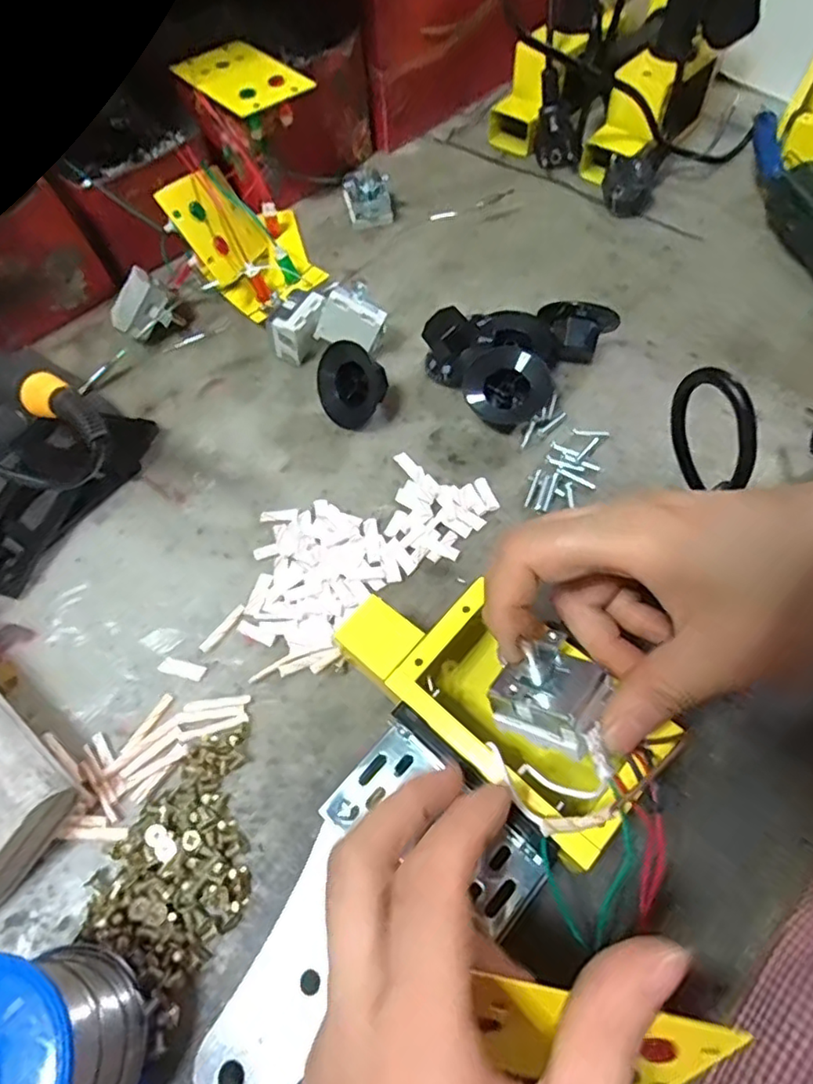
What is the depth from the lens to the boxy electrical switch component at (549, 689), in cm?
22.2
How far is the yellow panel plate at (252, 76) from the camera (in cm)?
41.8
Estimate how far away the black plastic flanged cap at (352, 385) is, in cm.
36.4
